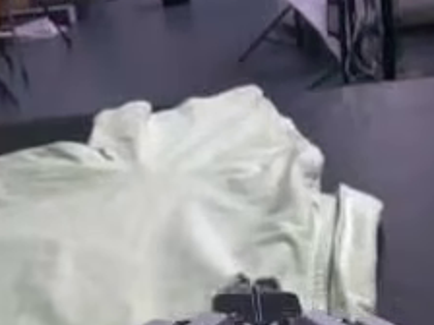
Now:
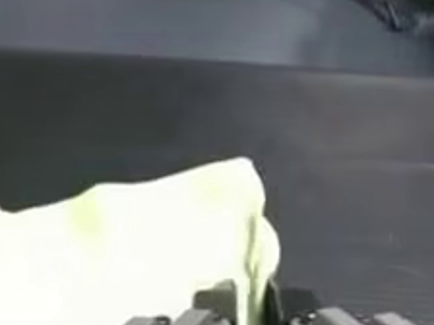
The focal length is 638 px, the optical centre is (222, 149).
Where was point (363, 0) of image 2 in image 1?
hidden
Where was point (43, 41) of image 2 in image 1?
hidden
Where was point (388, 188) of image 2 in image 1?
[314, 126]
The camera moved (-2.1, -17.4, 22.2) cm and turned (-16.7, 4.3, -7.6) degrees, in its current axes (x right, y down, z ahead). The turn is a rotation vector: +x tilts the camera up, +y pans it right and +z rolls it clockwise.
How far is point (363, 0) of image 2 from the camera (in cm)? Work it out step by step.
In image 1: hidden, so can't triangulate
Estimated depth ≈ 201.7 cm
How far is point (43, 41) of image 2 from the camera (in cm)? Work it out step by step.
In image 1: hidden, so can't triangulate
Estimated depth ≈ 186.4 cm
